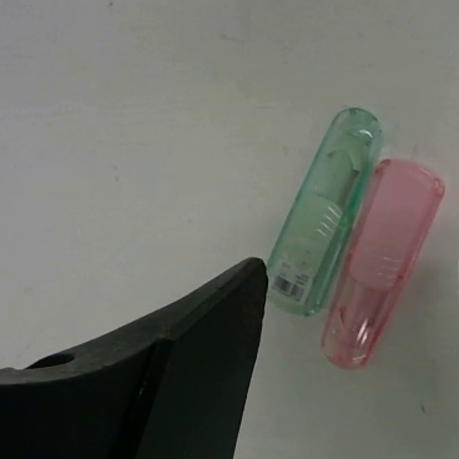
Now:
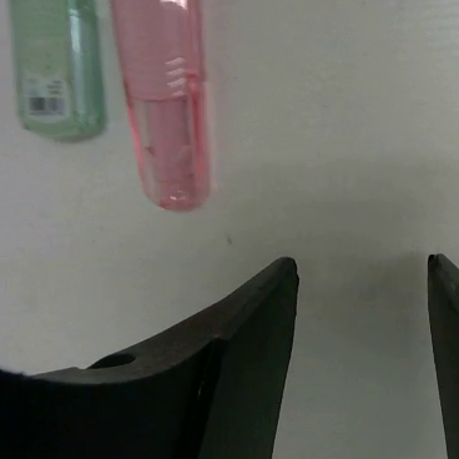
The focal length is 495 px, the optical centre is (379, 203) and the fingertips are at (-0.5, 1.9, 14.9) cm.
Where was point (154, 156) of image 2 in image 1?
[342, 321]
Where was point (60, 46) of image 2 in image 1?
[320, 251]
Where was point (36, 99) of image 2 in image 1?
[283, 280]
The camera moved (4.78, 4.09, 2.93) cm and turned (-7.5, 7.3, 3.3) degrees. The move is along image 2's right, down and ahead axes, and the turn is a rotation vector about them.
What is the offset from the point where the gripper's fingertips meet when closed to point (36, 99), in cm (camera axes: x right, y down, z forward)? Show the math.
Match in image 1: (283, 280)
Lens distortion: small
Corrected for the turn = (283, 280) rotated by (7.5, -7.3, -3.3) degrees = (220, 223)
Parallax in x = 220 - 36 = 184 px
Pixels from centre = 220 - 379 = -159 px
Depth = (focal length * move right - pixels from centre * move ahead) / parallax = (495 * 4.78 - (-159) * 2.93) / 184 = (2366.1 - (-465.87)) / 184 = 2831.97 / 184 = 15.4 cm
Right of the camera = (x - centre x) * depth / focal length = (36 - 379) * 15.4 / 495 = -10.7 cm
Down from the camera = (y - centre y) * depth / focal length = (99 - 203) * 15.4 / 495 = -3.2 cm
Offset = (right, down, depth) - fingertips = (-10.7, -3.2, 15.4) - (-0.5, 1.9, 14.9) = (-10.2, -5.1, 0.5) cm
Would closing now pinch that exact spot? no
